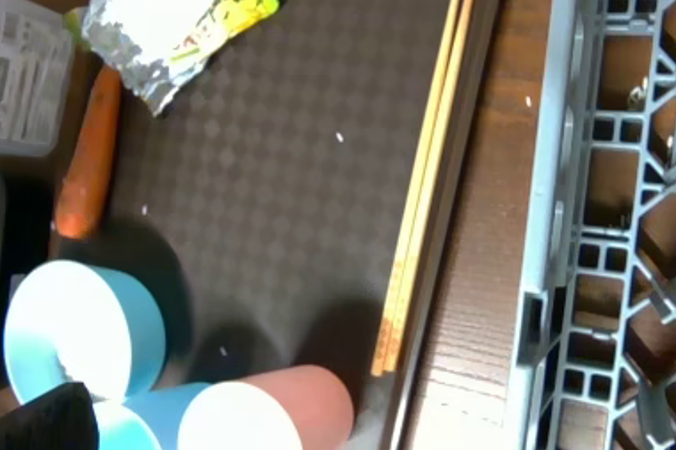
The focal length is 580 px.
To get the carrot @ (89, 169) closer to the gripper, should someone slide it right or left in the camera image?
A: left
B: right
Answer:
B
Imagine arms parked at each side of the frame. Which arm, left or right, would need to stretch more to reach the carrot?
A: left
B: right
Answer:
B
